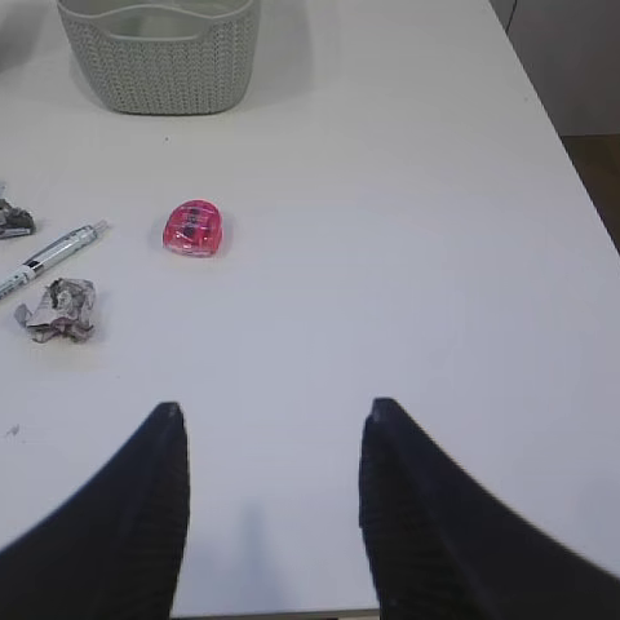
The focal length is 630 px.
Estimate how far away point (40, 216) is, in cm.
45.6
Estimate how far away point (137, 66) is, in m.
0.482
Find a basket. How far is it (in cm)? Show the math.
Pixel: (153, 57)
Endpoints: (76, 57), (252, 57)
Span in the image = 252 - 76 = 176 px
True span ≈ 13.4 cm
Distance from the camera = focal length * true span / span in the image = 630 * 13.4 / 176 = 48.0 cm
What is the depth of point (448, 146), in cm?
51.0
